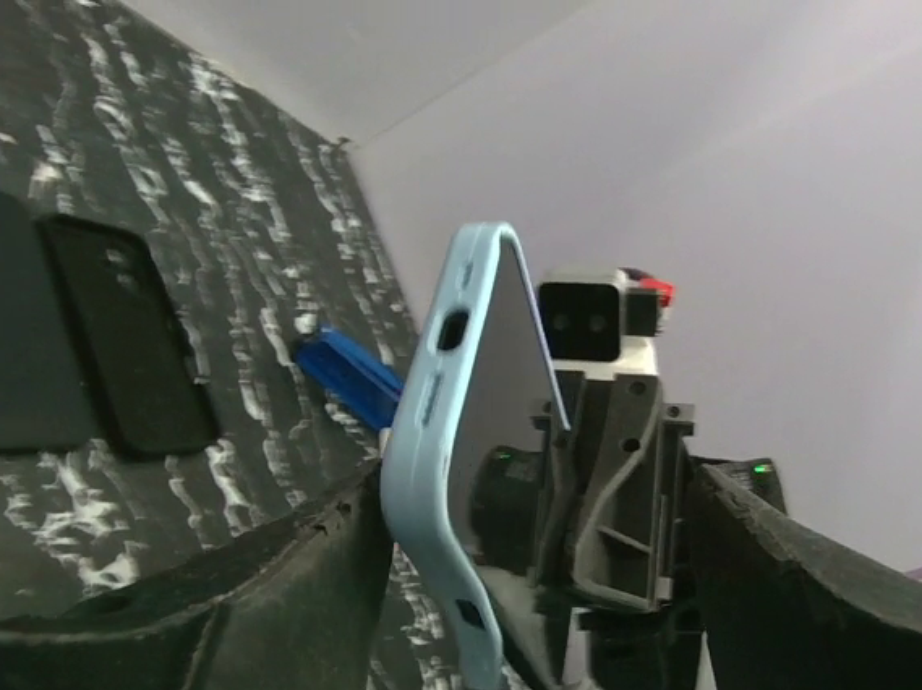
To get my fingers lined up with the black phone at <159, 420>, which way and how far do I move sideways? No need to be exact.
left 23 cm
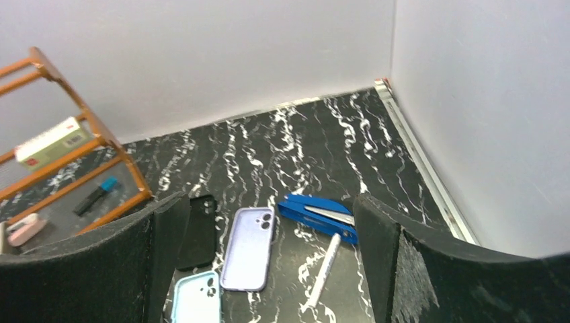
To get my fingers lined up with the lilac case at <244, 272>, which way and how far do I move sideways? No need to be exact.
left 6 cm
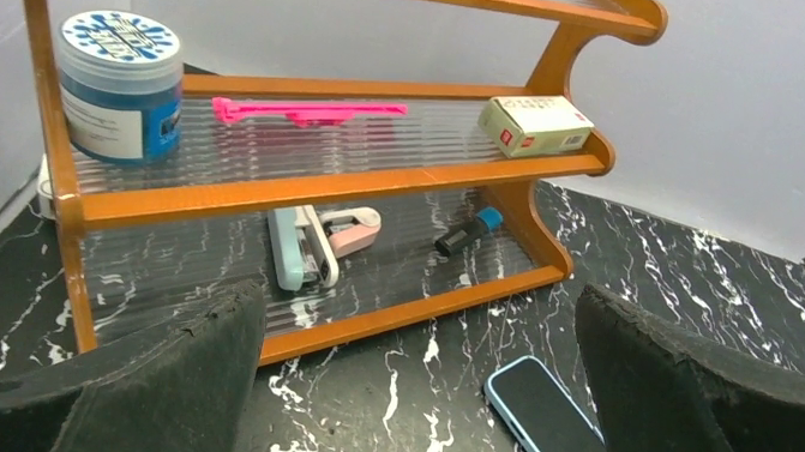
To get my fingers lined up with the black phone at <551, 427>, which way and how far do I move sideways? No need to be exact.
right 11 cm
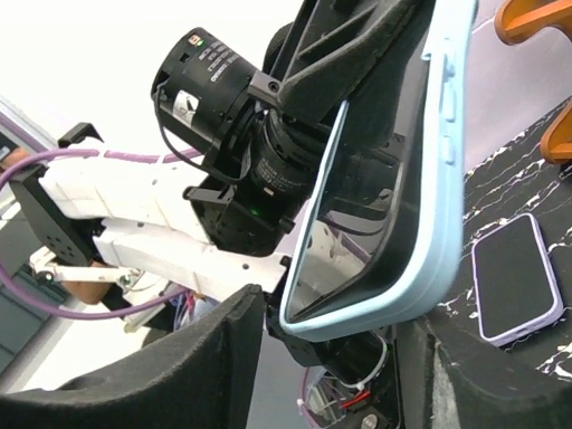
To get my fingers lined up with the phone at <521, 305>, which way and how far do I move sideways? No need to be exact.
right 16 cm
